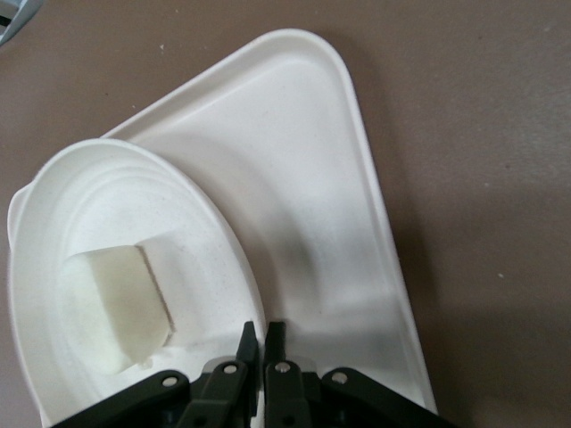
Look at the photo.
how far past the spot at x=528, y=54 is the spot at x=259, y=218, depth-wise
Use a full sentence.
Along the depth axis, the spot at x=259, y=218 lies beyond the spot at x=528, y=54 by 5.3 cm.
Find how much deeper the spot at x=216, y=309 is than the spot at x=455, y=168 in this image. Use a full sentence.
Along the optical axis, the spot at x=216, y=309 is offset behind the spot at x=455, y=168 by 5.1 cm.
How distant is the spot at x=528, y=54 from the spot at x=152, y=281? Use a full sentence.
Taking depth into account, the spot at x=152, y=281 and the spot at x=528, y=54 are 19.5 cm apart.
